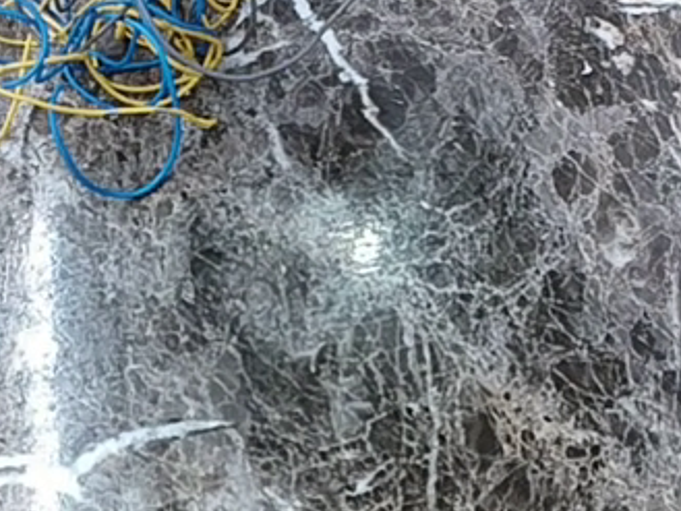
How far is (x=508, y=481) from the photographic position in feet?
0.569

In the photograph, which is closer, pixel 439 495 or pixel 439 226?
pixel 439 495

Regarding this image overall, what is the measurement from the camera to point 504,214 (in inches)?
8.22

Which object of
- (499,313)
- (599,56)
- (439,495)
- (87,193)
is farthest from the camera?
(599,56)

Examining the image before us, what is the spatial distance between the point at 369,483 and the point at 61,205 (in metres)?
0.127

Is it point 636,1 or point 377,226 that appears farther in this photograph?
point 636,1

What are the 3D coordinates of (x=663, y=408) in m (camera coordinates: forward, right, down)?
(0.181, 0.091, 0.041)

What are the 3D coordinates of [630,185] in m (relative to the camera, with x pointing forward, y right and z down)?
(0.214, 0.092, -0.024)

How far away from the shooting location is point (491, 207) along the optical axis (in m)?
0.210

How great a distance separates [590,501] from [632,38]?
169 millimetres

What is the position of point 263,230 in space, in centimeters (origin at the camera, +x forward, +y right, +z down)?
(20.7, -2.2, -0.7)

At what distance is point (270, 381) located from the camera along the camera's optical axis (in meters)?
0.187

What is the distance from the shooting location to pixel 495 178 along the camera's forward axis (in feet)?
0.703

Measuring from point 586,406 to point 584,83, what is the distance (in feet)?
0.374

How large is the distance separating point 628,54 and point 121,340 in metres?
0.198

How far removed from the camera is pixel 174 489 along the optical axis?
17.4 centimetres

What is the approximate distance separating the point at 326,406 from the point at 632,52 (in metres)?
0.169

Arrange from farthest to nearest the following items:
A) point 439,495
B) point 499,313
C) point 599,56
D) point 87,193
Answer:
point 599,56 → point 87,193 → point 499,313 → point 439,495

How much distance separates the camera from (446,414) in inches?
7.17

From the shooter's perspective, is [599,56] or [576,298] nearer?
[576,298]

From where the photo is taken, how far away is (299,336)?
192 millimetres

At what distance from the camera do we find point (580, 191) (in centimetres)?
21.3

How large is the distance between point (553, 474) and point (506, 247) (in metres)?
0.067
